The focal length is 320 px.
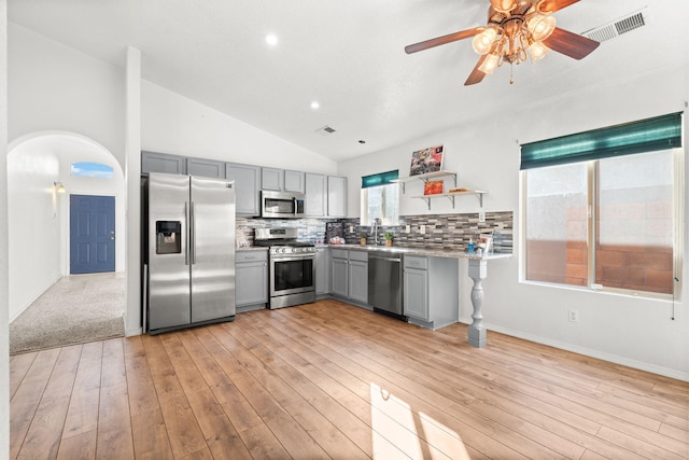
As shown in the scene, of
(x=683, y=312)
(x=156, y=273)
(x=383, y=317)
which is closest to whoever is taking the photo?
(x=683, y=312)

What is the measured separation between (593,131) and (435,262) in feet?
6.53

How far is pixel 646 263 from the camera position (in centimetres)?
281

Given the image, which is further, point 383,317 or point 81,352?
point 383,317

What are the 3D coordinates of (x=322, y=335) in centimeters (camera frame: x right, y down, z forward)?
(-25, 119, 358)

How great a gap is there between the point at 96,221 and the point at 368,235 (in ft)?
23.6

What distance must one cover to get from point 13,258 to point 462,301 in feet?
19.6

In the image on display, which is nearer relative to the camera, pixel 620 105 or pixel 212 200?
pixel 620 105

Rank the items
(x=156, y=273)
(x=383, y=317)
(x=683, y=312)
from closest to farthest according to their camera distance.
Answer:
(x=683, y=312) → (x=156, y=273) → (x=383, y=317)

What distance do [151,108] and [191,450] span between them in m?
4.32

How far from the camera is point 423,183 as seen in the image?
15.1ft

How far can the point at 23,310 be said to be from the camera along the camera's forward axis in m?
4.47

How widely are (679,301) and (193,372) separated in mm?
4071

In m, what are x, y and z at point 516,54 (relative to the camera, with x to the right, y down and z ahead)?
(1.05, -1.08, 1.94)

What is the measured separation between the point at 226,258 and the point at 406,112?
2.94 m

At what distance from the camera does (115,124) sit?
4.18 m

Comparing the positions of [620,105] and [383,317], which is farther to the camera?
[383,317]

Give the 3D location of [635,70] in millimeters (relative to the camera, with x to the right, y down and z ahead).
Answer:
(2474, -1353, 2688)

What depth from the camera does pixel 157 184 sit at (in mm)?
3656

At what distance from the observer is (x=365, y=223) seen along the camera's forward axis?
565cm

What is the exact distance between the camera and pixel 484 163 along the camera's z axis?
151 inches

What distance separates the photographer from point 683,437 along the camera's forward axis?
73.3 inches

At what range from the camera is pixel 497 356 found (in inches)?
119
